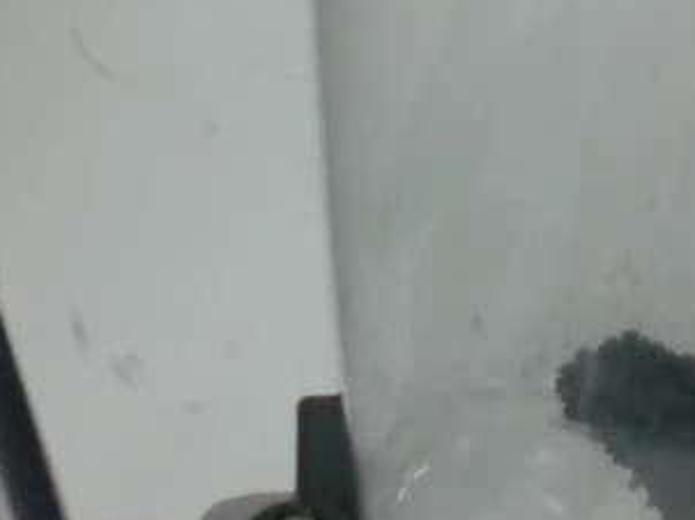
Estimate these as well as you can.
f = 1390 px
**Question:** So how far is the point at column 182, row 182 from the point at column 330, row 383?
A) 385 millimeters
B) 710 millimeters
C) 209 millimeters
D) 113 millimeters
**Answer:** D

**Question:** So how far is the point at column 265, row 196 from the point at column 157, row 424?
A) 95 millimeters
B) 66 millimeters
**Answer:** A

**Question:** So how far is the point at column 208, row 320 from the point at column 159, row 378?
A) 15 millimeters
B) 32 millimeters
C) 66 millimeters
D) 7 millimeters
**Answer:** B

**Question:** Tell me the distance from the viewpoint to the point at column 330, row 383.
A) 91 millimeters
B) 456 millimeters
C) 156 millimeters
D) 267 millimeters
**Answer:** B

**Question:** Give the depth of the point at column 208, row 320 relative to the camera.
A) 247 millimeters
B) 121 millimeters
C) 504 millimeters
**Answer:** C

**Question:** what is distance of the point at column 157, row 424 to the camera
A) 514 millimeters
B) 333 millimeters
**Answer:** A

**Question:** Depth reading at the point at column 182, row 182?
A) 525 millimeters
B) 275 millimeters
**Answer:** A

